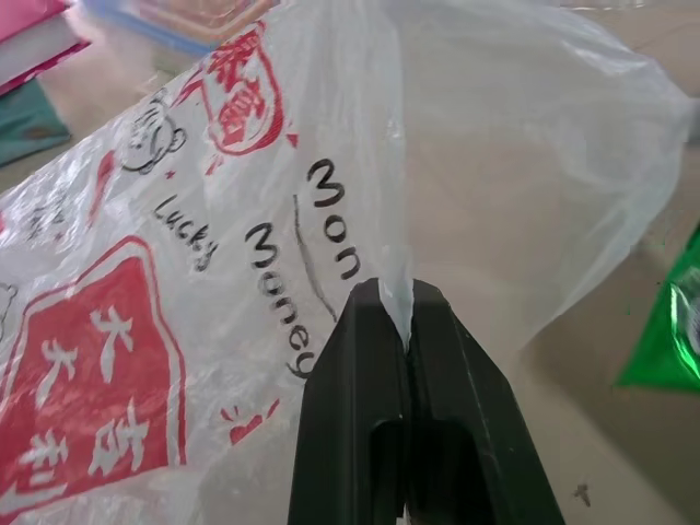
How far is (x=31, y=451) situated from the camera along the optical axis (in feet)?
0.414

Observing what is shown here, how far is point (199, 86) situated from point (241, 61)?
18 millimetres

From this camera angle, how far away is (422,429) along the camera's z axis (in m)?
0.062

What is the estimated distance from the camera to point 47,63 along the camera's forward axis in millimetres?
213

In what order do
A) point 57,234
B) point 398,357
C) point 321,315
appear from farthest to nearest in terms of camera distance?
1. point 57,234
2. point 321,315
3. point 398,357

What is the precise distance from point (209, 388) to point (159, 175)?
0.239 ft

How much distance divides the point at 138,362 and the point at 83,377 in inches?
0.74

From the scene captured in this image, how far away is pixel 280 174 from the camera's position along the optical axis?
123 millimetres

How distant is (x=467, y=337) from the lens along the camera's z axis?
0.233 ft

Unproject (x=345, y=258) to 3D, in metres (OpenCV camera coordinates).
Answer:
(-0.001, -0.001, 0.105)

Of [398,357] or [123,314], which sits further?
[123,314]

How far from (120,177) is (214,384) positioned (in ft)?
0.278

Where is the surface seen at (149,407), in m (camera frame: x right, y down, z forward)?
(-0.059, 0.042, 0.126)

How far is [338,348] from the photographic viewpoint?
6.9 cm

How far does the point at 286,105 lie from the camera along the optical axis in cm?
12.7

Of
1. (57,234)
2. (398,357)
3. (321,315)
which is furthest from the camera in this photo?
(57,234)

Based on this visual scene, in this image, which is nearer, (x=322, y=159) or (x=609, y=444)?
(x=322, y=159)

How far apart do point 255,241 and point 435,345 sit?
68mm

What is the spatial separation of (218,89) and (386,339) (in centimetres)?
11.2

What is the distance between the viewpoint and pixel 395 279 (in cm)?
8.0

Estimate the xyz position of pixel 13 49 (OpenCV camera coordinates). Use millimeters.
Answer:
(-159, -102, 201)

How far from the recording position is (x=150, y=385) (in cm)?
12.8

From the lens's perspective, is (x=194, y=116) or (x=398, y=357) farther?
(x=194, y=116)
